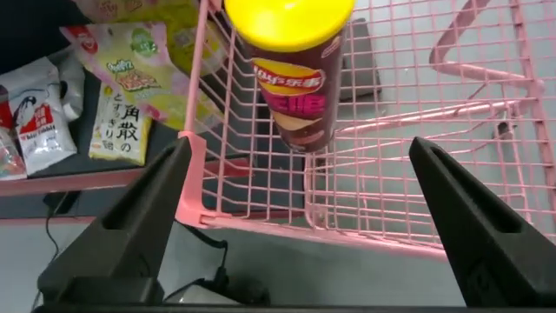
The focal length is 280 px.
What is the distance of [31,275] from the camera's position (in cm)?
118.5

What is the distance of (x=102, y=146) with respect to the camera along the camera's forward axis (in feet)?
1.748

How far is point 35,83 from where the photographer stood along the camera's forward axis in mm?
591

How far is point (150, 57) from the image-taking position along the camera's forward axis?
34.5cm

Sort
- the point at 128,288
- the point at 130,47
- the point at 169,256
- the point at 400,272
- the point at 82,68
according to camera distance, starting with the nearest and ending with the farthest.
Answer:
the point at 128,288 → the point at 130,47 → the point at 82,68 → the point at 400,272 → the point at 169,256

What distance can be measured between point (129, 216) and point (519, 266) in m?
0.100

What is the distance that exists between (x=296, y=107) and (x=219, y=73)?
0.320 metres

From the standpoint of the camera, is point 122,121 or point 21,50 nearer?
point 122,121

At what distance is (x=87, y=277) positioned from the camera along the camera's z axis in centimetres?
6.3

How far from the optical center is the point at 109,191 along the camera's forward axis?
3.376 ft

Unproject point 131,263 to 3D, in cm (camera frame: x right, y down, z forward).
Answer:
(-3.7, 2.8, 7.3)

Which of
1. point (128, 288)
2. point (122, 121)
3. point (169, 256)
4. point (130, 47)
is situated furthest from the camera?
point (169, 256)

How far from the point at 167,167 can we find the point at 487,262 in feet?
0.329

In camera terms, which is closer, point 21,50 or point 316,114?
point 316,114

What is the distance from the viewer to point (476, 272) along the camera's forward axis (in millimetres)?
79

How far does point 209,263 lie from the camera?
96.3 cm

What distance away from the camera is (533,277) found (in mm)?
62

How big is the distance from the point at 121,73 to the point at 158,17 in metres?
0.097

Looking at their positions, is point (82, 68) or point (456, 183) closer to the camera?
point (456, 183)

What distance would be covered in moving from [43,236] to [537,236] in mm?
1579

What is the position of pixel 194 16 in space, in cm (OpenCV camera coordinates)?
(-12.0, -20.1, 41.0)

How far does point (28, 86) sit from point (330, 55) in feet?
2.322

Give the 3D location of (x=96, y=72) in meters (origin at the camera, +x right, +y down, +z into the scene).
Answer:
(-0.259, -0.120, 0.407)
